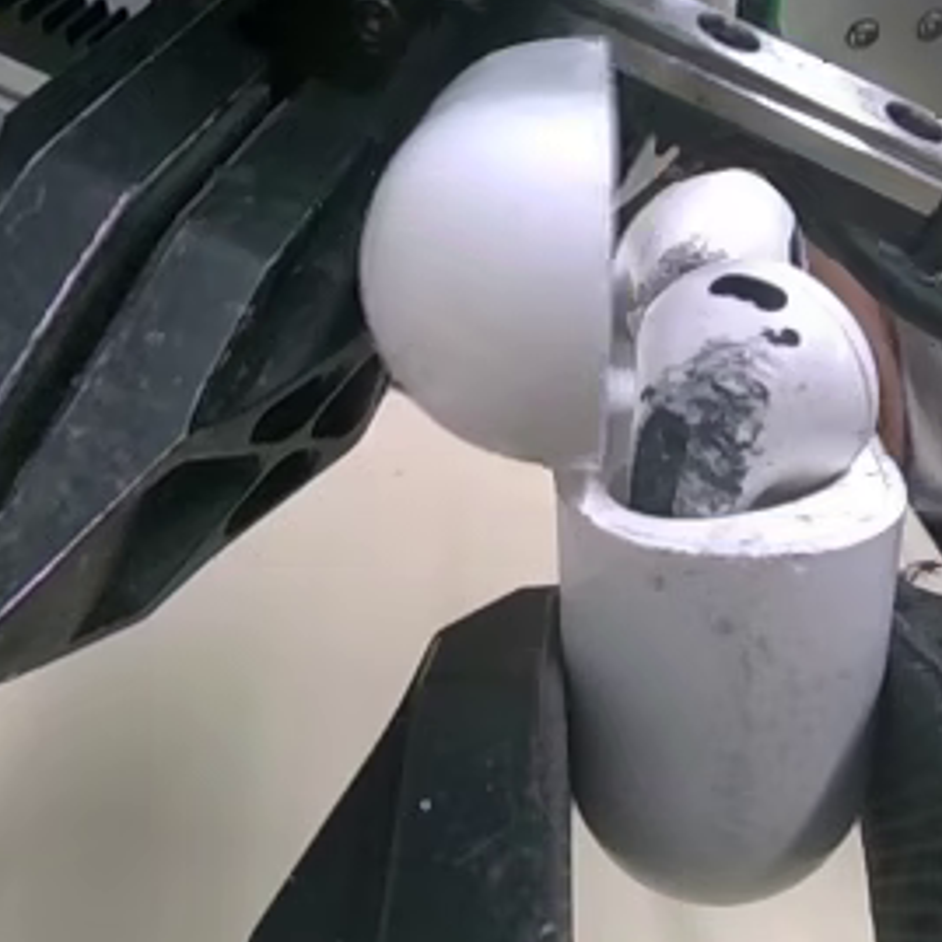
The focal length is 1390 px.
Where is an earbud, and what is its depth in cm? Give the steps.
Pixel: (758, 386)
Edges: (639, 388), (873, 388)
Size in pixels = 873 - 639 = 234 px
Real size ≈ 1.4 cm
Depth = focal length * real size / size in pixels = 1390 * 1.4 / 234 = 8.3 cm
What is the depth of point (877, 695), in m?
0.082
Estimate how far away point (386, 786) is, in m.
0.072
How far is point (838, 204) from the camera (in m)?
0.136
